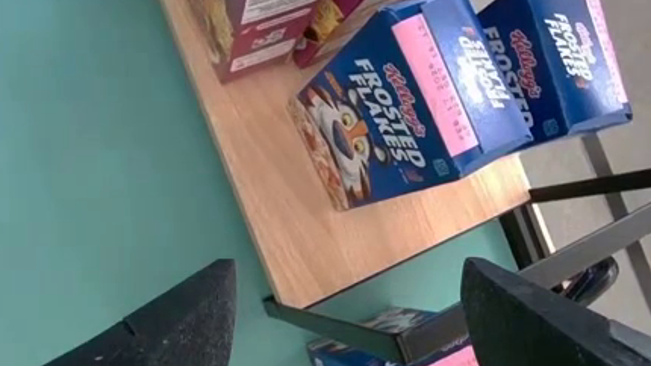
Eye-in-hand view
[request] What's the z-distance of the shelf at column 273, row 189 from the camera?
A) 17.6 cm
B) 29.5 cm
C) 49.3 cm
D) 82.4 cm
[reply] B
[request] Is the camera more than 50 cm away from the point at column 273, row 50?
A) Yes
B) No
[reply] B
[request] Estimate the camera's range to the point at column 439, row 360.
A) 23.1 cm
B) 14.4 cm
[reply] A
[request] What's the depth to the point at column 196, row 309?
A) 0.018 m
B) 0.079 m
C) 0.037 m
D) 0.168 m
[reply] B
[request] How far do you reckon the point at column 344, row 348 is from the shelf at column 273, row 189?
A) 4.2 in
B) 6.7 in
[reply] A
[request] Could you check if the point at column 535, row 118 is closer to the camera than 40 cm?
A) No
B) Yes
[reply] B
